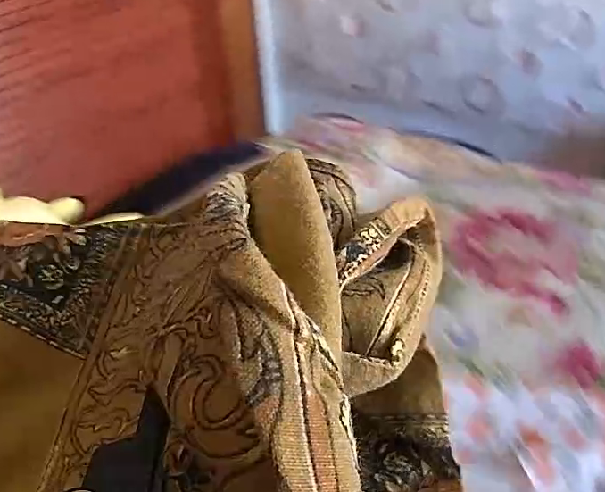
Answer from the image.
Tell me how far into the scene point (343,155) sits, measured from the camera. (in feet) ~4.2 ft
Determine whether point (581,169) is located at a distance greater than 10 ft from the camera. no
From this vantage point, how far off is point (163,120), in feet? ~3.7 ft
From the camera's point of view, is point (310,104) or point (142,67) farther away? point (310,104)
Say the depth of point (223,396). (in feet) ~0.3 ft
